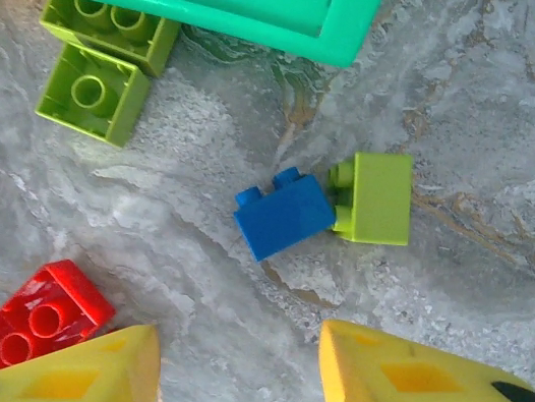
Required end-effector translation to the teal bin near [305, 2]?
A. left by 2.3 centimeters, down by 7.3 centimeters, forward by 7.9 centimeters
B. right by 2.3 centimeters, down by 7.3 centimeters, forward by 7.9 centimeters
C. left by 2.3 centimeters, up by 7.3 centimeters, forward by 7.9 centimeters
D. right by 2.3 centimeters, up by 7.3 centimeters, forward by 7.9 centimeters

D

State the gripper-frame displacement from the fingertips to the blue lego near [280, 219].

Right by 1.5 centimeters, up by 0.4 centimeters, forward by 5.2 centimeters

